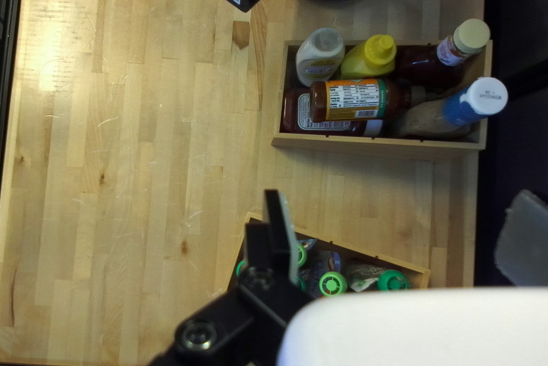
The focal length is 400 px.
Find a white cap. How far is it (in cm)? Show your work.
Position in the image: (486, 94)
Endpoints: (471, 84), (503, 108)
Apparent span = sqrt((503 - 471)**2 + (108 - 84)**2) = 40 px
Actual span ~ 4.4 cm
Depth = focal length * actual span / apparent span = 400 * 4.4 / 40 = 44.0 cm
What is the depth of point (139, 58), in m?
0.654
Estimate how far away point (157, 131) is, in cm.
64.7
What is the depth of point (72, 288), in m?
0.633
